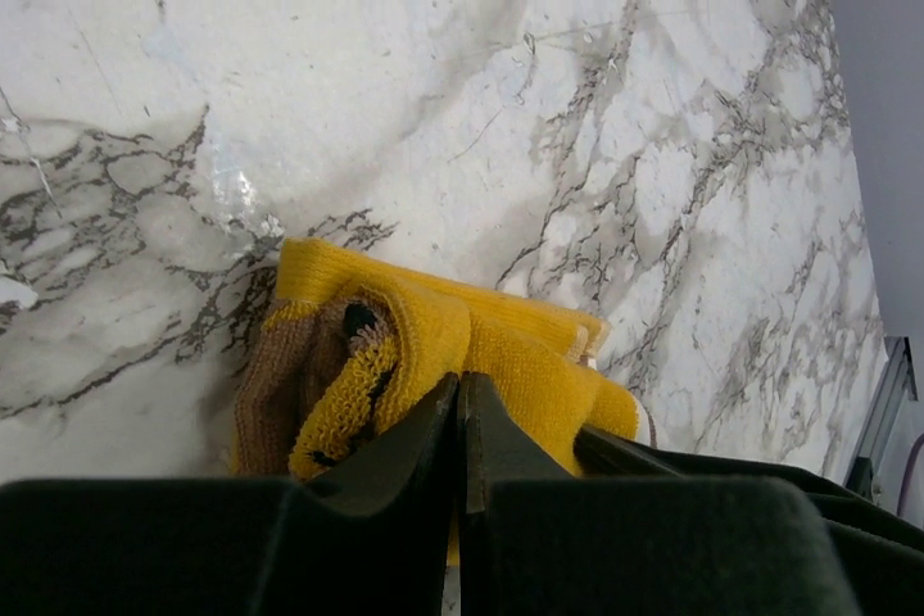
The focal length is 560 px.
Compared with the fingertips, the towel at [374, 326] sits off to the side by 2 cm to the left.
